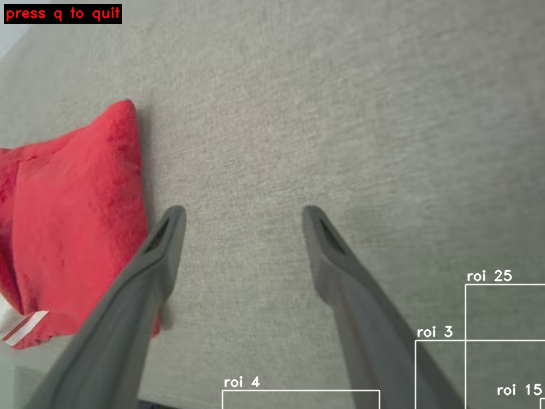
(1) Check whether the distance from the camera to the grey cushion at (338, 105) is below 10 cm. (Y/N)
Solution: N
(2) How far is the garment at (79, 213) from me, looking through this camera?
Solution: 17.8 cm
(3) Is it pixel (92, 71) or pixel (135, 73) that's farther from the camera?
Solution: pixel (92, 71)
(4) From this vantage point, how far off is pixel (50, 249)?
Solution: 19.1 cm
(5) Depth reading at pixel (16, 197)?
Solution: 20.9 cm
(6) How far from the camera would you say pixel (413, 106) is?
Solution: 12.9 cm
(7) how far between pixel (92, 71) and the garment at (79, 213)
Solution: 14.3 cm
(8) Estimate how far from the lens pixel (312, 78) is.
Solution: 14.8 cm
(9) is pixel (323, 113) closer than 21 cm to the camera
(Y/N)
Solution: Y
